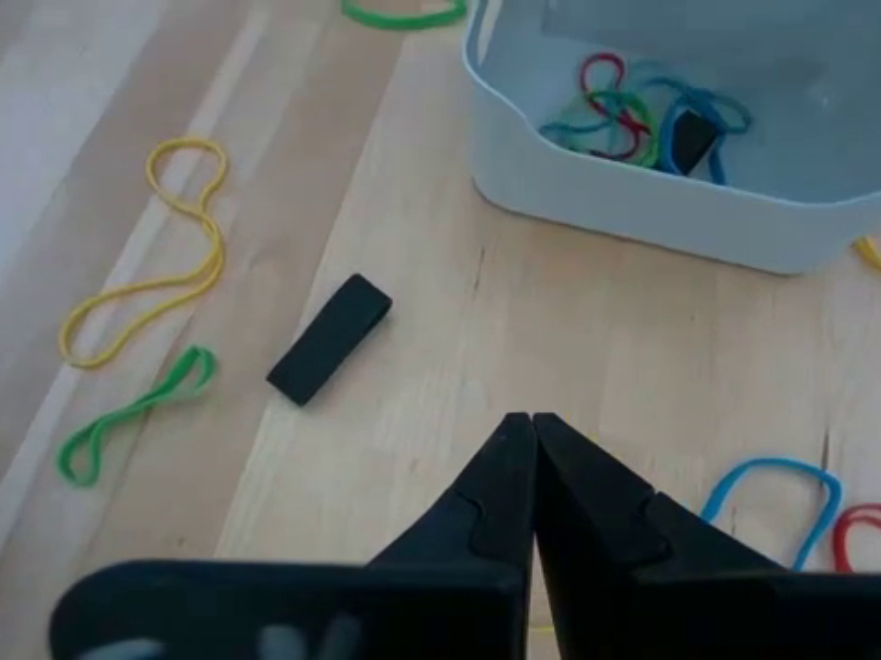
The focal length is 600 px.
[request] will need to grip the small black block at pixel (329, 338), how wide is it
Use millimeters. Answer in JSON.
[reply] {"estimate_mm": 21}
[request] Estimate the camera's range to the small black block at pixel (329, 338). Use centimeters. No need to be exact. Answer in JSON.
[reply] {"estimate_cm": 25}
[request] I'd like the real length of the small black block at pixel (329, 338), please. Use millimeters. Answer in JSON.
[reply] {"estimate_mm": 60}
